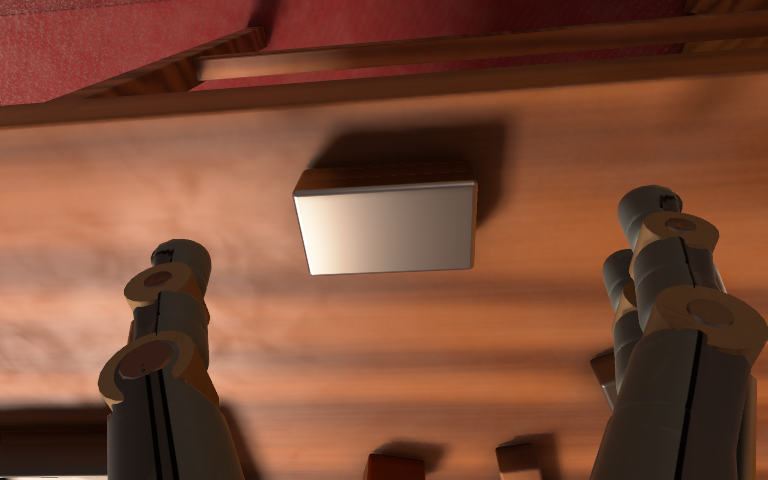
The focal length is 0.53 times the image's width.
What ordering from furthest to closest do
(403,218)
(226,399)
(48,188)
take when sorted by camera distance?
1. (226,399)
2. (48,188)
3. (403,218)

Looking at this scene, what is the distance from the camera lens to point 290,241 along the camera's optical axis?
16.8cm

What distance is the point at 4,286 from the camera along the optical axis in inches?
7.34

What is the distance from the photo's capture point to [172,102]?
15.5 cm

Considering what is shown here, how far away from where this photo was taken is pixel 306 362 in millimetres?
207

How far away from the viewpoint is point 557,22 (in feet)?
2.512

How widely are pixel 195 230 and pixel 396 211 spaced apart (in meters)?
0.085

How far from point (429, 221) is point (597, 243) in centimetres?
7.4

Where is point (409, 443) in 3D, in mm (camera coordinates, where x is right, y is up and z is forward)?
(15, -118, 241)

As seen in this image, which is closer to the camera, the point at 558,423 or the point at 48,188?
the point at 48,188

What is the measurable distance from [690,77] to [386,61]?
423 millimetres

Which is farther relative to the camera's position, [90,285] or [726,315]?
[90,285]

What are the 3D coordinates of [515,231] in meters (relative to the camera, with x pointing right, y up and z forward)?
(0.051, 0.003, 0.162)

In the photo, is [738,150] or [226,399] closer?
[738,150]

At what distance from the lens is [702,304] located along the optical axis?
0.219 feet

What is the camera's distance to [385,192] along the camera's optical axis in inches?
5.23

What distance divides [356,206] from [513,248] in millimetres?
69

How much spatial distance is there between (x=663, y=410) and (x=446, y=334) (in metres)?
0.143

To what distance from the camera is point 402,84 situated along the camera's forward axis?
0.150 metres

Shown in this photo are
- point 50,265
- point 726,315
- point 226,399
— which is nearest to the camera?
point 726,315

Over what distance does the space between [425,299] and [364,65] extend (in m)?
0.409

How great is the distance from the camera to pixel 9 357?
212 millimetres

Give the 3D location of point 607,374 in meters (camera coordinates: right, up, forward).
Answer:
(0.101, -0.061, 0.188)
